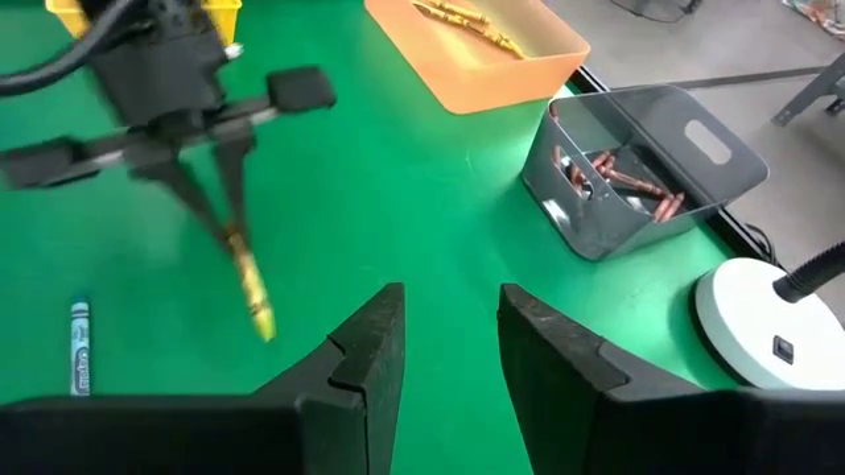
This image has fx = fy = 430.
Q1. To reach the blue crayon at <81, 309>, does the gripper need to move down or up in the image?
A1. down

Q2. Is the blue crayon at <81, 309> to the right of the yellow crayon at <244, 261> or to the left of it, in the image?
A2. left

